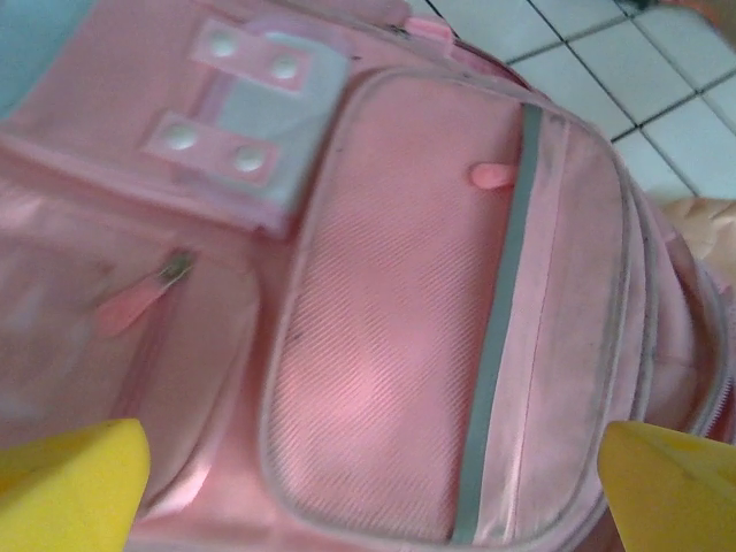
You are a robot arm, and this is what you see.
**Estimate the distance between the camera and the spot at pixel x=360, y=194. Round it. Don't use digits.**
twenty-one centimetres

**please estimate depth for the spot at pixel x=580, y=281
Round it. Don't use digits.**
twenty-one centimetres

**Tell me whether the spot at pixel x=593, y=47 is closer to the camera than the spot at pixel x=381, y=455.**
no

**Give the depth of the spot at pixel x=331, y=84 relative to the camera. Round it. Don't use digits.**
twenty-four centimetres

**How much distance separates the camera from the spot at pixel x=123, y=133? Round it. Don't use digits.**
twenty-one centimetres

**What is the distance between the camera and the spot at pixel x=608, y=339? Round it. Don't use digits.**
twenty centimetres

